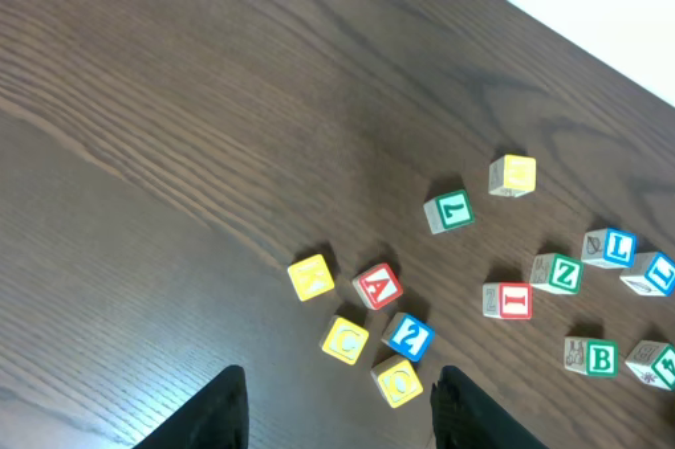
Query: Which way should the camera pan to push the block at (654,276) out of the frame as quickly as possible: right or left?
Options: left | right
Result: left
Query: Mirror this picture across its horizontal midline: is the block at (654,276) now right or left of centre?
Options: right | left
Result: right
